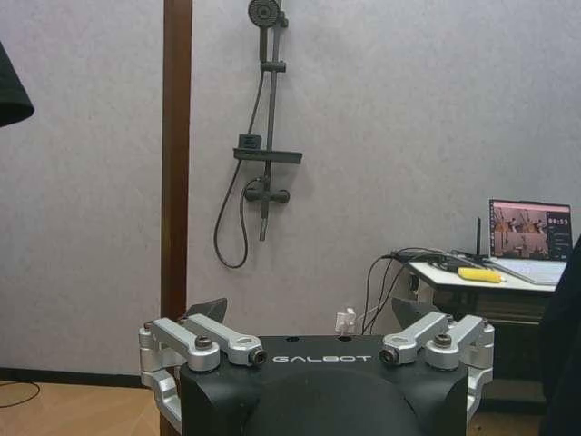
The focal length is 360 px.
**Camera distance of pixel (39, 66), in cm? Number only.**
148

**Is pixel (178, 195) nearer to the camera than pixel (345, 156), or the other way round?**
pixel (178, 195)

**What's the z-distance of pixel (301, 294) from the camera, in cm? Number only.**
159

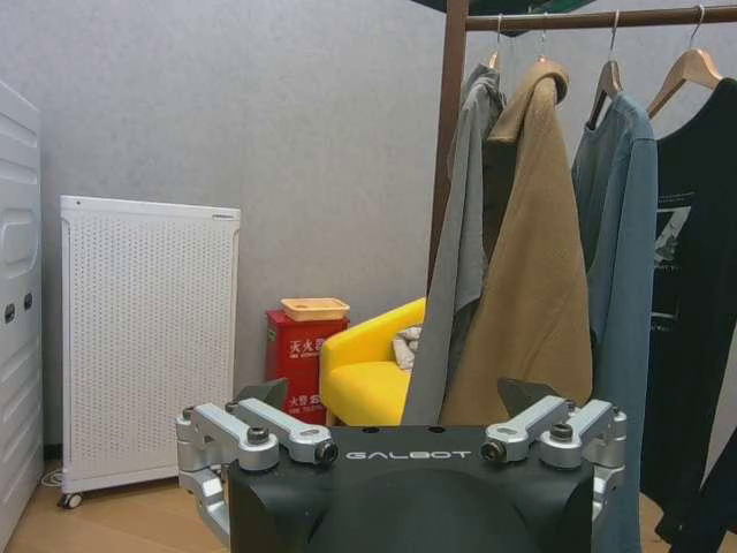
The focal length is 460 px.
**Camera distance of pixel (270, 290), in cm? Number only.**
210

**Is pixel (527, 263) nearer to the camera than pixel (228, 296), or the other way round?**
pixel (527, 263)

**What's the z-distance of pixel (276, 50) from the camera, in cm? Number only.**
198

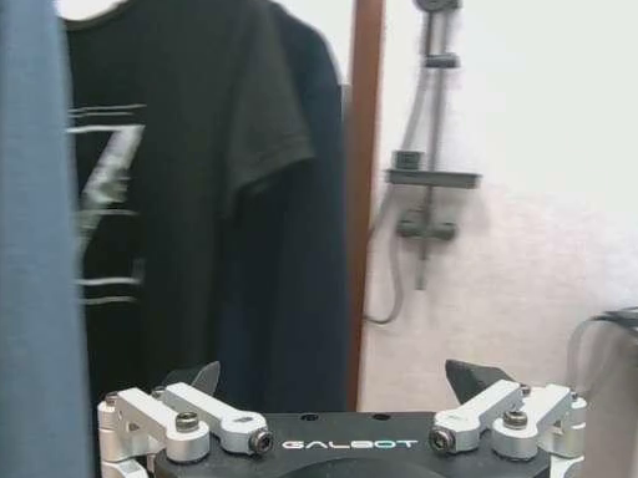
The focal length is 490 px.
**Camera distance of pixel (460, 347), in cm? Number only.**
161

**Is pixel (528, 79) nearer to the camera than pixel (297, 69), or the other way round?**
pixel (297, 69)

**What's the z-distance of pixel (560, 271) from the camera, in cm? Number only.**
153

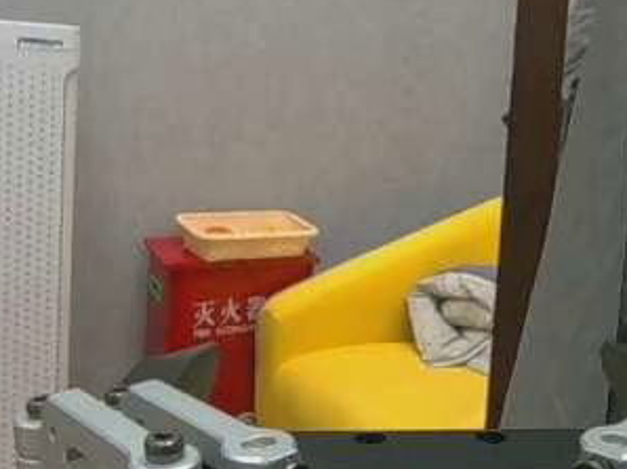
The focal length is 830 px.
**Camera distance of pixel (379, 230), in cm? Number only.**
216

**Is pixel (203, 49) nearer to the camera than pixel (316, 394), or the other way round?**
pixel (316, 394)

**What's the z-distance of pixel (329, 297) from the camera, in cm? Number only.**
173

